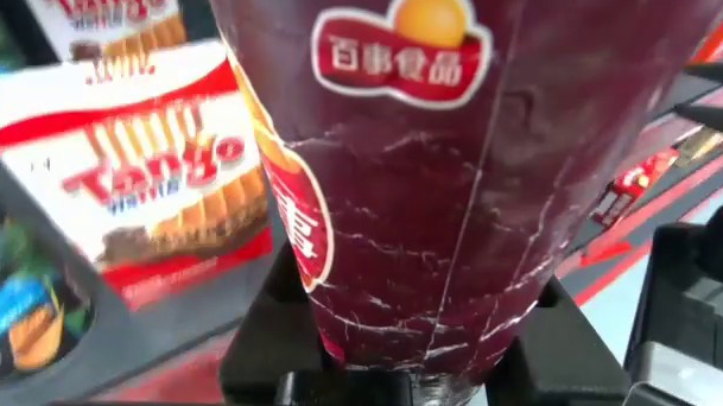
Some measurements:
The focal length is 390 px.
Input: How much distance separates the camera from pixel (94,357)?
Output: 22.0 centimeters
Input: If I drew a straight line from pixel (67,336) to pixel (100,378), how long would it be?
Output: 2.9 centimeters
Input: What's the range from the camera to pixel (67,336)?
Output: 21.4 centimeters
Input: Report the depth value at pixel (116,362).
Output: 22.1 centimeters
